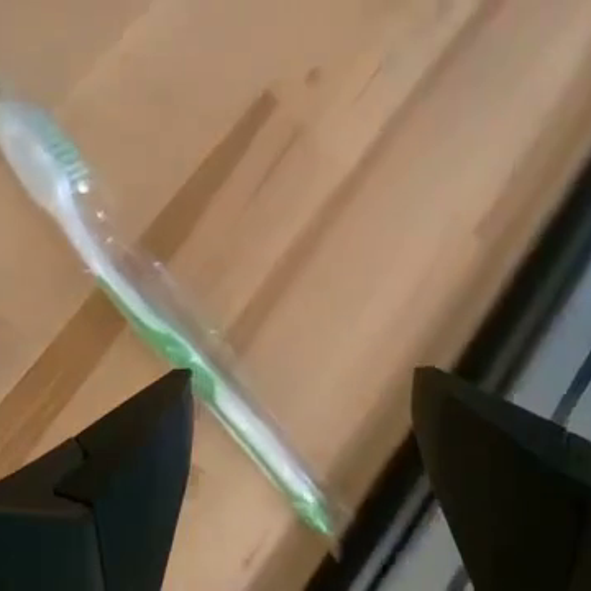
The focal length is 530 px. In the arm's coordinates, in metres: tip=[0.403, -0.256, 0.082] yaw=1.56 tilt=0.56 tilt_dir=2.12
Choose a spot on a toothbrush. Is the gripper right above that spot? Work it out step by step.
Toothbrush: pixel (143, 329)
Where the gripper would land: (191, 337)
Error right in the image ~ -0.016 m
Error up in the image ~ 0.004 m
Image right, in the arm's axes = (cos(yaw), sin(yaw)) = (cos(1.56), sin(1.56)) = (0.011, 1.000)
Image up, in the arm's axes = (-sin(yaw), cos(yaw)) = (-1.000, 0.011)
Move = error right * image right + error up * image up = -0.016 * (0.011, 1.000) + 0.004 * (-1.000, 0.011) = (-0.004, -0.016) m
Goal = tip + move = (0.403, -0.256) + (-0.004, -0.016) = (0.399, -0.272) m
Length of the move = sqrt((-0.004)**2 + (-0.016)**2) = 0.016 m
Lined up (within 0.02 m)? 0.016 < 0.02, so yes
